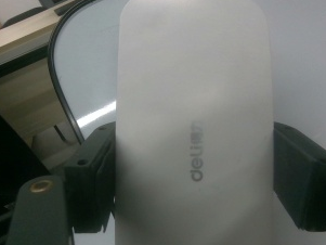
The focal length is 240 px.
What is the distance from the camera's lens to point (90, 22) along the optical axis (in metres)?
0.119

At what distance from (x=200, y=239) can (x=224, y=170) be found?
0.026 meters

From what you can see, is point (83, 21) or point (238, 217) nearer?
point (238, 217)

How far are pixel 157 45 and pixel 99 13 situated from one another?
4.7 centimetres

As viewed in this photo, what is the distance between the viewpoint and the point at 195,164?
0.087 m

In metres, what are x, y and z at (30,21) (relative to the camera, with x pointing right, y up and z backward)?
(-0.796, 0.607, -1.422)

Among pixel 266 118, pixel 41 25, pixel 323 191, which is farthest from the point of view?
pixel 41 25

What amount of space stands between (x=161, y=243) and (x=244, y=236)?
31 mm

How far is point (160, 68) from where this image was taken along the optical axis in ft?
0.299

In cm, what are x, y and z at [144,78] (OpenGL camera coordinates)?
(-0.7, 1.7, -9.1)

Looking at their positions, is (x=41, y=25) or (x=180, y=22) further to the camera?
(x=41, y=25)

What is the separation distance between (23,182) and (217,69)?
1366mm

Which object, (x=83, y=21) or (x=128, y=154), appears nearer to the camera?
(x=128, y=154)

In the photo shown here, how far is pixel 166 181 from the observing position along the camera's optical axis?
0.086 metres

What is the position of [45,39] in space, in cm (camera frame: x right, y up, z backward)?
(-52.2, 36.7, -105.1)

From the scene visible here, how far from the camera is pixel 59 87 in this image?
0.386ft

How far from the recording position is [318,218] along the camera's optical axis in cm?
7.1

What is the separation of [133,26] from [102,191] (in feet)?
0.207

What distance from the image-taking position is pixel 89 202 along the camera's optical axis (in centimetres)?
7.1

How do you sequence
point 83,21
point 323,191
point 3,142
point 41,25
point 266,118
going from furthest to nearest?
point 41,25
point 3,142
point 83,21
point 266,118
point 323,191

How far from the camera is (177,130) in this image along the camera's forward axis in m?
0.088

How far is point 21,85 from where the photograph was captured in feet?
4.119

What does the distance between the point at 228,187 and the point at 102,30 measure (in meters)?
0.095
